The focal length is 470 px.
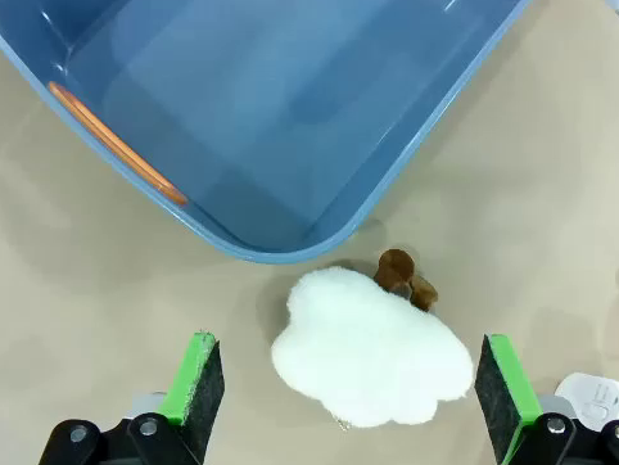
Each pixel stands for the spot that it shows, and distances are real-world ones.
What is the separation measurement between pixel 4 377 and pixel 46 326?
0.150 feet

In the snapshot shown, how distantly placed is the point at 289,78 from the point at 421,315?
0.146 metres

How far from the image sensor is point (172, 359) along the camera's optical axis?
0.236m

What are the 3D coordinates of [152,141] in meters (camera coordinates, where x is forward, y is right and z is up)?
(0.241, -0.086, 0.048)

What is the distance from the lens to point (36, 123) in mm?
241

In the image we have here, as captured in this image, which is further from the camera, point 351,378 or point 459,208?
point 459,208

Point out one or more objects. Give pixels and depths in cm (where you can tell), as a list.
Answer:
- cloud toy (371, 347): 19.8 cm
- clock (610, 403): 21.0 cm
- basket (269, 249)

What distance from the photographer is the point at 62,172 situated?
0.788 feet

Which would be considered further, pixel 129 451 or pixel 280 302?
pixel 280 302

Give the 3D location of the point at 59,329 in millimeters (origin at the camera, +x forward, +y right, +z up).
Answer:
(231, -139, -55)

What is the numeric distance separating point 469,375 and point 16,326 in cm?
24.7

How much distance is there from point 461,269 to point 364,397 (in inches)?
3.82

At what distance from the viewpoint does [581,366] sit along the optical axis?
25.7 cm

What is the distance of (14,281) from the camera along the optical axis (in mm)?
231

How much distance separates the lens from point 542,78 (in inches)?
10.74

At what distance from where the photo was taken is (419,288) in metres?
0.231

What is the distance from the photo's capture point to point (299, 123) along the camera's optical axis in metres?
0.250

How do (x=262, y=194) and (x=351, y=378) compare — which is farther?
(x=262, y=194)
